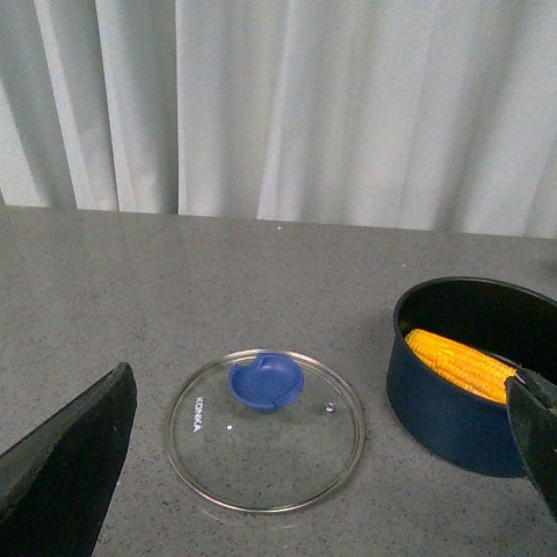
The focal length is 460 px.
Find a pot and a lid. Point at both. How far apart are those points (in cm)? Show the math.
Pot: pixel (443, 414), depth ~ 34.3 cm
Lid: pixel (265, 428), depth ~ 38.8 cm
Gap across the image ~ 13.6 cm
Depth gap = 38.8 - 34.3 = 4.5 cm
Straight-line distance = sqrt(gap across the image**2 + depth gap**2) = sqrt(13.6**2 + 4.5**2) = 14.3 cm
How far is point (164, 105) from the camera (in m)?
0.675
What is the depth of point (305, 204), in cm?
74.7
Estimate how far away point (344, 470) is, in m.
0.355
